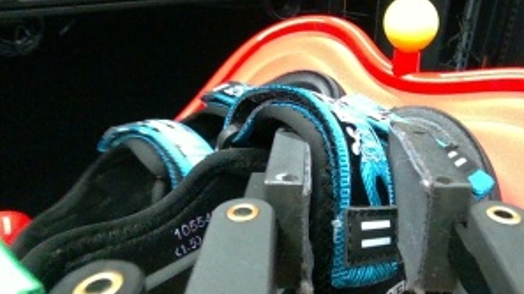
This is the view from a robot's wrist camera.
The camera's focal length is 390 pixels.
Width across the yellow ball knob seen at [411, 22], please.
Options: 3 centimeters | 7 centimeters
3 centimeters
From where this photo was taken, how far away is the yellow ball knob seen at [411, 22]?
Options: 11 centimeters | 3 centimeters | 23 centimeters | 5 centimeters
23 centimeters
